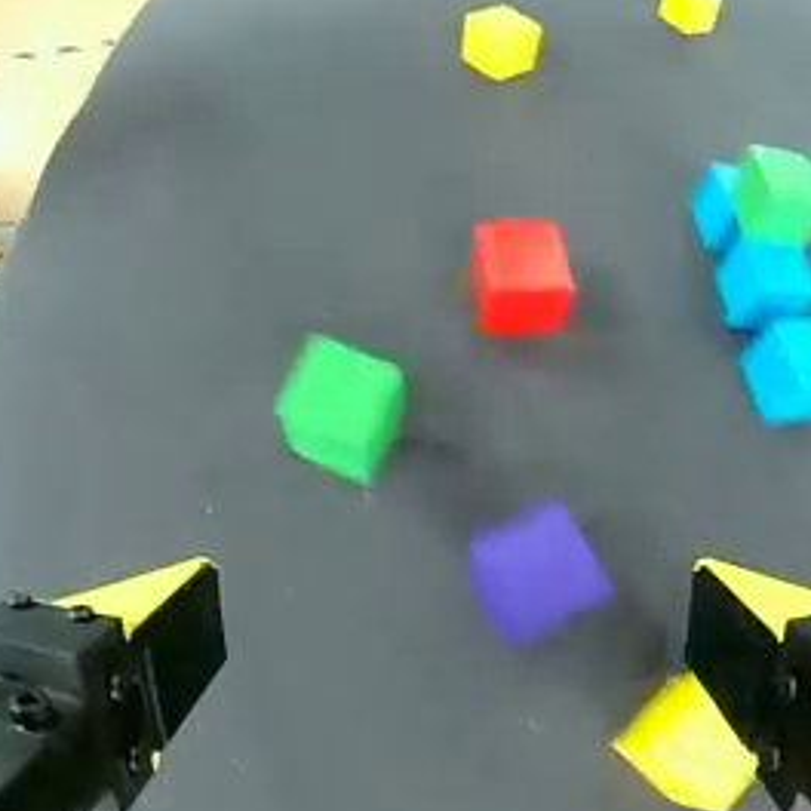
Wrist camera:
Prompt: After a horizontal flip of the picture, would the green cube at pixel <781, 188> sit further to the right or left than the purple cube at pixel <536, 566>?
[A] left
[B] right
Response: A

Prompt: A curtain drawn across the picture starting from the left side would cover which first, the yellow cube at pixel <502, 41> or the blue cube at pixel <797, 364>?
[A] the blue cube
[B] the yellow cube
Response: B

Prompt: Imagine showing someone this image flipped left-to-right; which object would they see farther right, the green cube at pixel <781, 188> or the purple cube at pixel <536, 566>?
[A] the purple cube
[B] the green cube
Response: A

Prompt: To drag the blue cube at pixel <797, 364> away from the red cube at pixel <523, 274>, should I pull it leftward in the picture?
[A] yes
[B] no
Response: B

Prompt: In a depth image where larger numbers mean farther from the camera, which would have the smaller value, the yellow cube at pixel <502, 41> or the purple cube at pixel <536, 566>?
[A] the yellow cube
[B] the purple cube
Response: B

